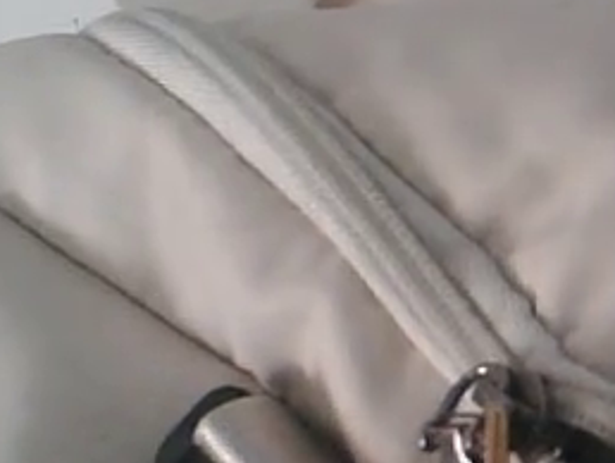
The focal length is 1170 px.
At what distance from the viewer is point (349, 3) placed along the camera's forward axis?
12.40 inches

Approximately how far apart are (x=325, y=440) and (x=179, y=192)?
48 millimetres

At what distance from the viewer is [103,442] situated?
18.4 centimetres

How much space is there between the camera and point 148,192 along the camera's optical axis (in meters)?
0.197

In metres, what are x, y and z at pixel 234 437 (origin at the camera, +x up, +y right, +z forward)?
(-0.030, -0.010, 0.171)

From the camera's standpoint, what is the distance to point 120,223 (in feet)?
0.653

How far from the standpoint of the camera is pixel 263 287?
0.183 meters

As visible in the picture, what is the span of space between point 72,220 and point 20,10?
0.917 feet

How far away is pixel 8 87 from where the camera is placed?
218mm

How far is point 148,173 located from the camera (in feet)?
0.650

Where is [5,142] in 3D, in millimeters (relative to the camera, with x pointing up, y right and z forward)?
(15, -51, 213)

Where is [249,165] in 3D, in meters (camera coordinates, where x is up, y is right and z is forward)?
(0.011, -0.009, 0.192)

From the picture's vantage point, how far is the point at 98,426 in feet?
0.608

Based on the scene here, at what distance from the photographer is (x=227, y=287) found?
0.187 meters

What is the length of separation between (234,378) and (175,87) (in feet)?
0.165

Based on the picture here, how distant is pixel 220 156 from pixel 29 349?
0.138ft

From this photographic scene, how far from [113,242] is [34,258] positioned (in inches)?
0.55
